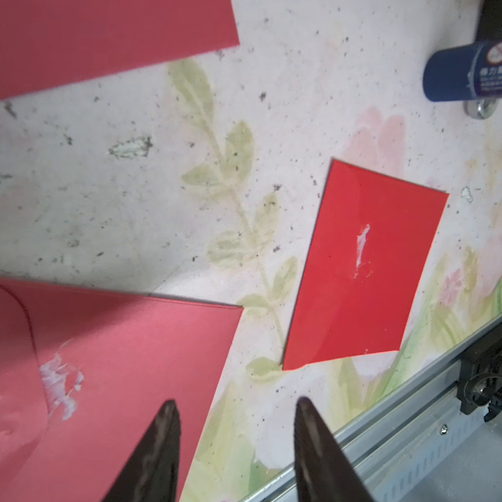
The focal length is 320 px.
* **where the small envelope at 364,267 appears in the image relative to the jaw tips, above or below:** above
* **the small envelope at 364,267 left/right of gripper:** right
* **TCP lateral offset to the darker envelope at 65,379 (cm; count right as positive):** -7
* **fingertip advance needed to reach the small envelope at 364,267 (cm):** 10
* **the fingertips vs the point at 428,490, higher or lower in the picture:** higher
